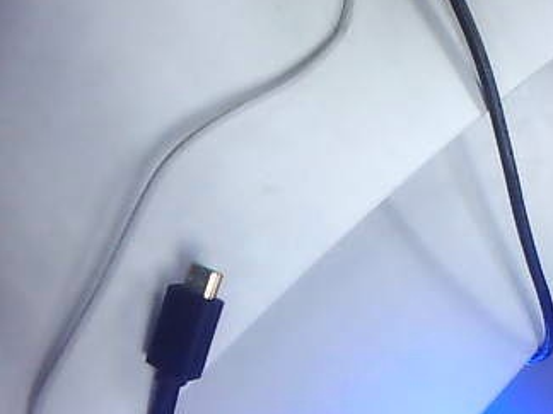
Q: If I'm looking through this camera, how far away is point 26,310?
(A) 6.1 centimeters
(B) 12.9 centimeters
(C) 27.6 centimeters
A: C
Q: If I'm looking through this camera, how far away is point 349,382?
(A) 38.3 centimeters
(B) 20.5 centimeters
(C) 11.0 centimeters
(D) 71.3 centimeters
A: A
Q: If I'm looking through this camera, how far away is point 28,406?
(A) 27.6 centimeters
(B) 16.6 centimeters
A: A
